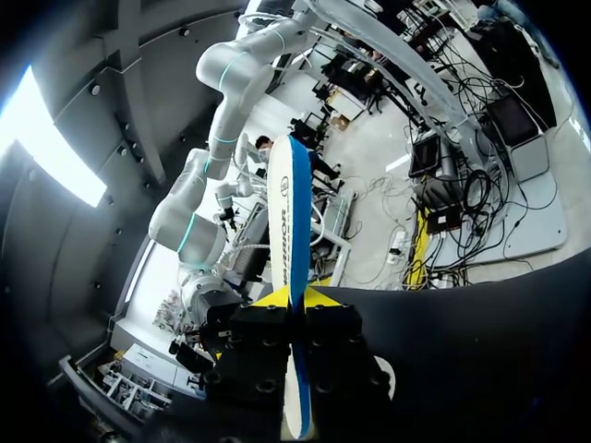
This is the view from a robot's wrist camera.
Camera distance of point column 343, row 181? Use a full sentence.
Point column 343, row 181 is at a depth of 253.3 centimeters.
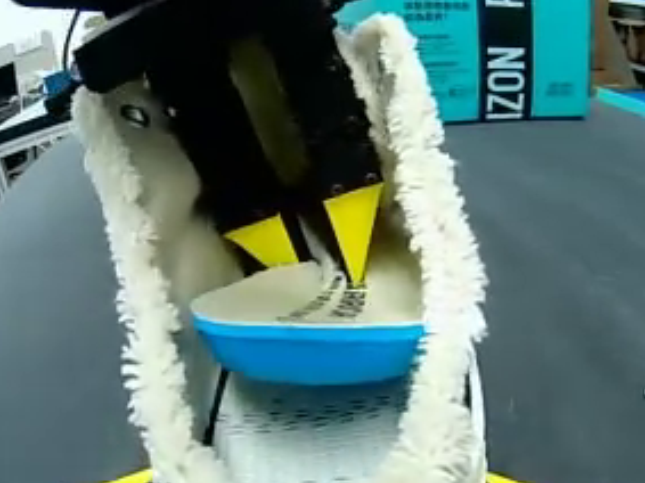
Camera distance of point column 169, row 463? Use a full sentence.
Point column 169, row 463 is at a depth of 7.1 centimeters.
